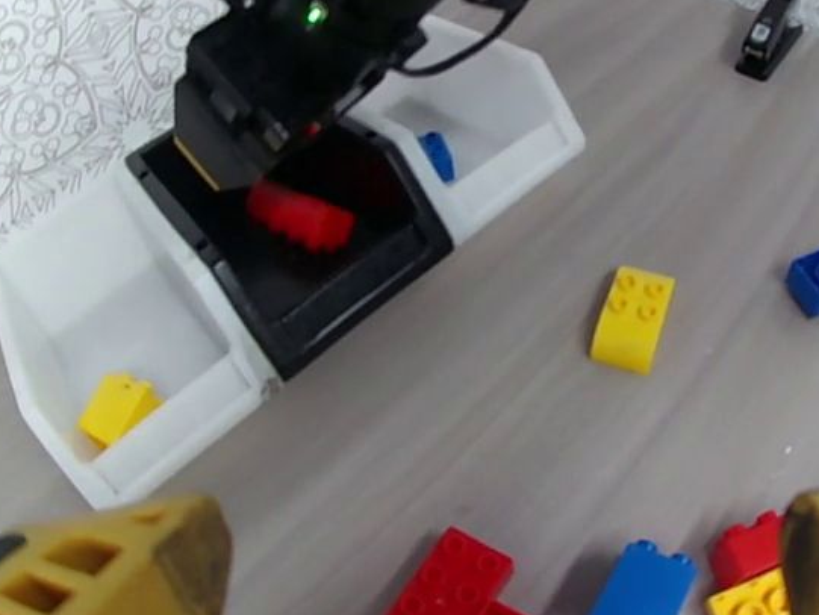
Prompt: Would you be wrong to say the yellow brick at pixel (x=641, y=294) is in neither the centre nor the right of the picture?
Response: yes

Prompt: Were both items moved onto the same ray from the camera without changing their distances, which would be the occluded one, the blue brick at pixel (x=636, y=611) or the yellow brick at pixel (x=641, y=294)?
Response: the yellow brick

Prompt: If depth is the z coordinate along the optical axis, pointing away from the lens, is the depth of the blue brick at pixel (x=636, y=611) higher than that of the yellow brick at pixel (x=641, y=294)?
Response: no

